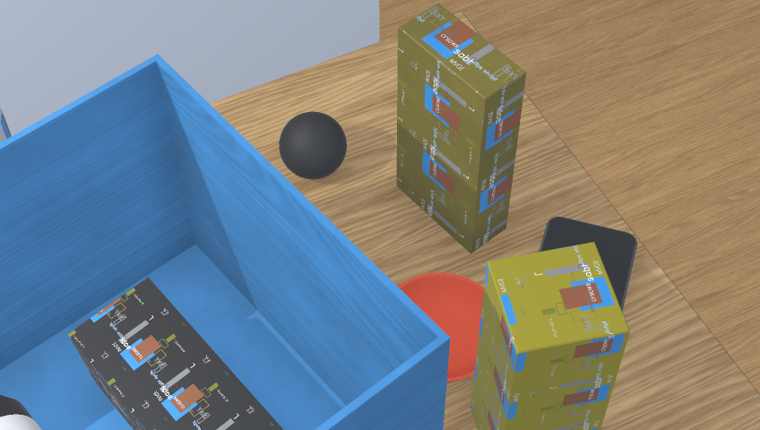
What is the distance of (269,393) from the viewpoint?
0.936 m

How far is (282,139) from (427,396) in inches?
13.91

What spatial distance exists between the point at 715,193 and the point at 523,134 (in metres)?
1.067

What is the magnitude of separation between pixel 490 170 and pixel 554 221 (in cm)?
11.1

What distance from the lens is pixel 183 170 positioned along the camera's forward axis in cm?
93.5

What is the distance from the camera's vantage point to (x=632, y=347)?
3.157 ft

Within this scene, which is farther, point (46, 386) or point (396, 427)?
point (46, 386)

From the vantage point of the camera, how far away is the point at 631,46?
2.274 meters

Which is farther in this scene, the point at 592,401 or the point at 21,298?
the point at 21,298

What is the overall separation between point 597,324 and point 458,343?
0.228 metres

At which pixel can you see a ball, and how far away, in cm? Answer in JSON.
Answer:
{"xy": [313, 145], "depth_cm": 102.1}

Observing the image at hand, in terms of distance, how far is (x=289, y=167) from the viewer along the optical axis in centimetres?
104.2

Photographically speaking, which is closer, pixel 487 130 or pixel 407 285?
pixel 487 130

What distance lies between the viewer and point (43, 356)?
957 mm

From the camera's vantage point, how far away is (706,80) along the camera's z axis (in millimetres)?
2222

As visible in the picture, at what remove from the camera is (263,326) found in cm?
97.2

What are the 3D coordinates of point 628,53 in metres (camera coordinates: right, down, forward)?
(0.457, -0.297, 2.263)

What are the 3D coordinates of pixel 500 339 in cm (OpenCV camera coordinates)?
(7.6, 7.8, 77.6)
